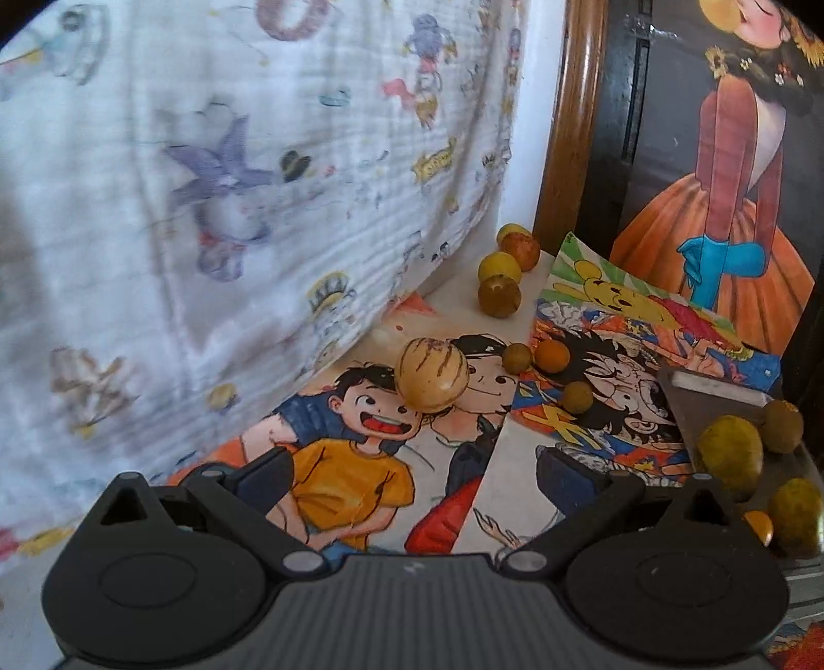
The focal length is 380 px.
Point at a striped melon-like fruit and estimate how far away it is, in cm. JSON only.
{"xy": [430, 368], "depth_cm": 24.7}
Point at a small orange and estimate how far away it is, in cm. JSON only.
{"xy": [550, 356], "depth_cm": 32.7}
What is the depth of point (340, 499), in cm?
19.7
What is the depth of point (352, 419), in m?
0.25
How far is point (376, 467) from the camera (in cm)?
22.3
